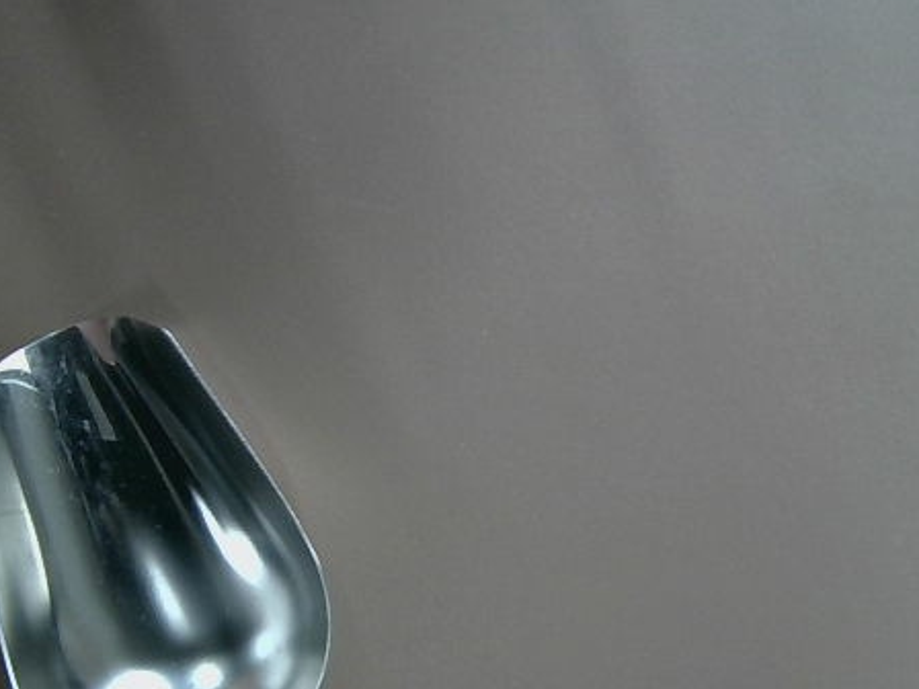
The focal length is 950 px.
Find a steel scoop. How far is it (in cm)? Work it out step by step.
Pixel: (152, 575)
Edges: (8, 662), (324, 592)
Apparent size = sqrt((324 - 8)^2 + (662 - 592)^2) = 324 px
True size ≈ 9.7 cm
Distance = focal length * true size / apparent size = 950 * 9.7 / 324 = 28.4 cm
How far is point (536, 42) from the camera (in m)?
0.32
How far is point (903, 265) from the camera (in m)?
0.35
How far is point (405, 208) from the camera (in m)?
0.32
